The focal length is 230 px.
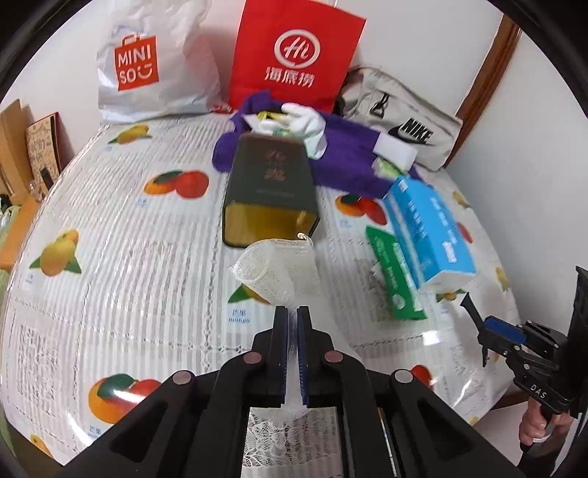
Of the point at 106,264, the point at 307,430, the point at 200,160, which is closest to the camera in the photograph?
the point at 307,430

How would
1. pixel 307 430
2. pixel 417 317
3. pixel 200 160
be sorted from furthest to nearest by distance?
1. pixel 200 160
2. pixel 417 317
3. pixel 307 430

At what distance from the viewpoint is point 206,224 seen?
0.718ft

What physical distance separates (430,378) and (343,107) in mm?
540

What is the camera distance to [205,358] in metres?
0.152

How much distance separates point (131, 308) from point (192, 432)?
0.150 meters

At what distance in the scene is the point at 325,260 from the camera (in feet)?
0.767

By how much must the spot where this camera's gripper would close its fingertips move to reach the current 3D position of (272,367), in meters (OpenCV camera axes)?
(-0.006, 0.004, -0.060)

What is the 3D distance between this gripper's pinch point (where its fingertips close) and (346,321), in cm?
9.0

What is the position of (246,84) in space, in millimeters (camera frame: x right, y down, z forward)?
(-87, -337, 346)

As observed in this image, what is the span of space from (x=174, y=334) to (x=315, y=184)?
24.8 cm

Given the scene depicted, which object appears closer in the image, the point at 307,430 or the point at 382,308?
the point at 307,430

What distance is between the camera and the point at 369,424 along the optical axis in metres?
0.043

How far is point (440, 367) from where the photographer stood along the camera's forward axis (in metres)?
0.192

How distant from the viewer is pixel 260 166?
0.633 ft

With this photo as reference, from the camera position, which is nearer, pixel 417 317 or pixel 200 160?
pixel 417 317

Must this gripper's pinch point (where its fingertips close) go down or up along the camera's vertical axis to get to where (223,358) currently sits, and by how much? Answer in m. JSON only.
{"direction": "down", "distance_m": 0.045}

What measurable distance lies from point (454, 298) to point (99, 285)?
1.386ft

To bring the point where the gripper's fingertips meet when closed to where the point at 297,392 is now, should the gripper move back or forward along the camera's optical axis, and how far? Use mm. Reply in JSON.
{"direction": "back", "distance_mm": 18}

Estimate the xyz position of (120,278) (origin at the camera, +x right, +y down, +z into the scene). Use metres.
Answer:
(-0.155, 0.021, 0.163)

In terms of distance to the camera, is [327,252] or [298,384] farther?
[327,252]

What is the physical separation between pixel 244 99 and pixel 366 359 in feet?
1.579

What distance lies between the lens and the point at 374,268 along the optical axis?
0.802 feet

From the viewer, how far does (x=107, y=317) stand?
141 mm

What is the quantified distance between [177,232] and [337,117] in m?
0.385

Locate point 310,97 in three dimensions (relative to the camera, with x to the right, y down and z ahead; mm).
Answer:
(42, -326, 383)

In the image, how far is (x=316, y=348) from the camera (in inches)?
3.19
